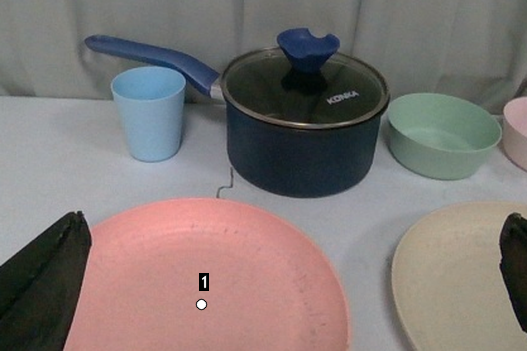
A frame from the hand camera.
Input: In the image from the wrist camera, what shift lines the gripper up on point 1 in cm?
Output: 3.7 cm to the left, 25.5 cm down
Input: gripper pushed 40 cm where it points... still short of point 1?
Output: no
